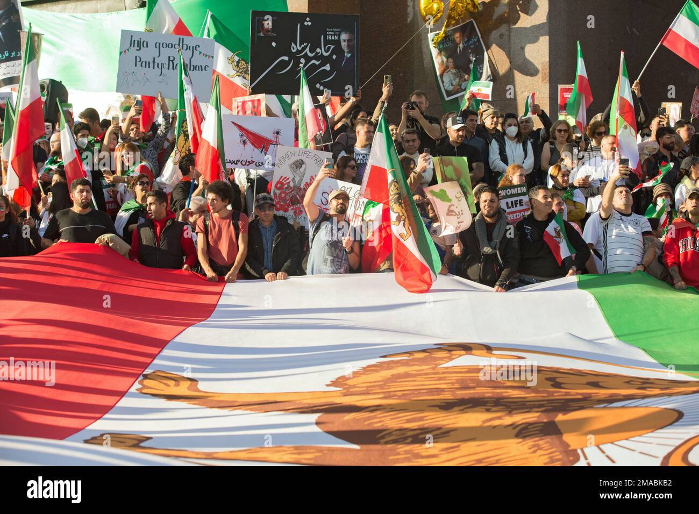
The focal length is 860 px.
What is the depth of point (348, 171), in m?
9.023
